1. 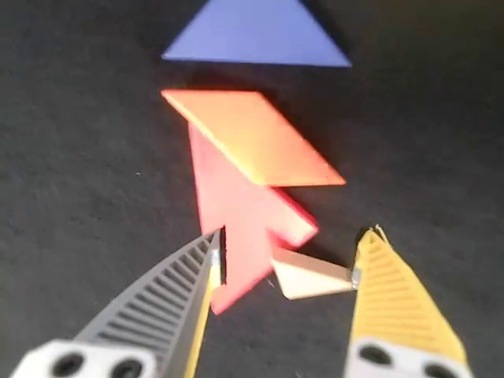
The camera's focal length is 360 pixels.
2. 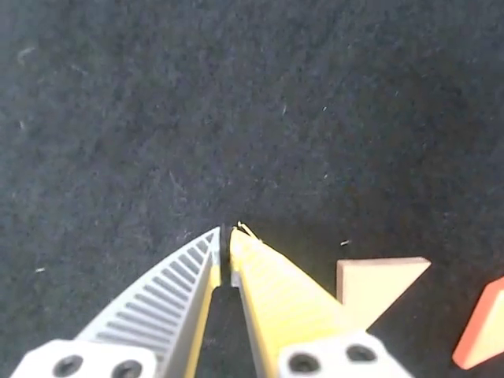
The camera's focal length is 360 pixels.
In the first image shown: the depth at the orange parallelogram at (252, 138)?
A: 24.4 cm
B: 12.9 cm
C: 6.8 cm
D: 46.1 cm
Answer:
B
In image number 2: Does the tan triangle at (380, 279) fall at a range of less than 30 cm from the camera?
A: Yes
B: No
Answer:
A
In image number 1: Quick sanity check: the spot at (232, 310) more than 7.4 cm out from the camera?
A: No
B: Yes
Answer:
B
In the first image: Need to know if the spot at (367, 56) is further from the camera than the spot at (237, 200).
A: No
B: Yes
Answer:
A
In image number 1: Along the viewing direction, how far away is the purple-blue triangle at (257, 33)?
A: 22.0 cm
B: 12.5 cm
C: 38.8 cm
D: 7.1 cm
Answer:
B
